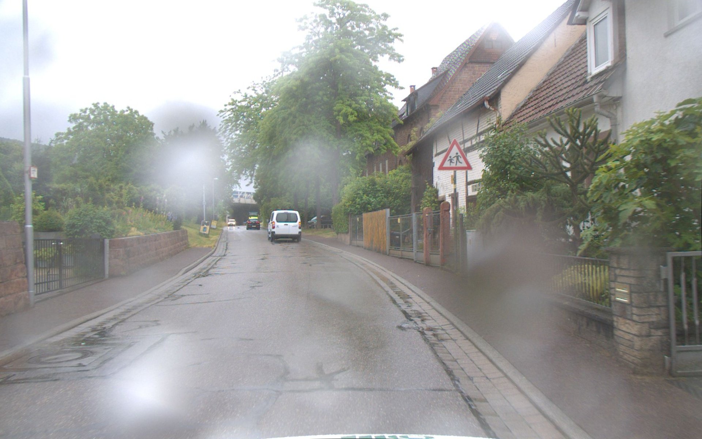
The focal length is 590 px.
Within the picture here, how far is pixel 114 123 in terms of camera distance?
6892 centimetres

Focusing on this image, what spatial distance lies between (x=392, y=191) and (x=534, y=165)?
2033cm

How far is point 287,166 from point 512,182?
125ft

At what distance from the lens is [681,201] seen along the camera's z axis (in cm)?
609

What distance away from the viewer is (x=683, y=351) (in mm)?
5257

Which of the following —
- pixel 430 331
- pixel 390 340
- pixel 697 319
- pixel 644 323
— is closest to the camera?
pixel 644 323

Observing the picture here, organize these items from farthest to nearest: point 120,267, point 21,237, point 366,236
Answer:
point 366,236, point 120,267, point 21,237

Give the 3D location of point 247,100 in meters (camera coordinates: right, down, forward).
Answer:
(-12.10, -12.21, 65.31)

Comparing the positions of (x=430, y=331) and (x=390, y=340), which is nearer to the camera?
(x=390, y=340)

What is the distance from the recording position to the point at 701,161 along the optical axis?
566 cm

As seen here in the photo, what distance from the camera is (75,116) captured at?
6969 cm

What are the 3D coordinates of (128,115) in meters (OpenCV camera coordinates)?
(-26.82, -11.24, 69.30)

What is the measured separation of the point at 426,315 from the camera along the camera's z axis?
9131 mm

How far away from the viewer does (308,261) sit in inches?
750

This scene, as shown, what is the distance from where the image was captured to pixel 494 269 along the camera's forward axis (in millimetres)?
10880

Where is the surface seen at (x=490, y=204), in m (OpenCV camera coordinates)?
(2.66, -0.22, 11.80)

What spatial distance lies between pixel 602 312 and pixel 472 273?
509cm

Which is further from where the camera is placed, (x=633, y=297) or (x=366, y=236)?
(x=366, y=236)

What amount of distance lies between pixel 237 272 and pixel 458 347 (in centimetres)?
1008

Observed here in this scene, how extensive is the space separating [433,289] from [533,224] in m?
2.25

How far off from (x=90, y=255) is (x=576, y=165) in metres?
12.6

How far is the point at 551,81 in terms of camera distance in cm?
1743

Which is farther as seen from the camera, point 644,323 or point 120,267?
point 120,267
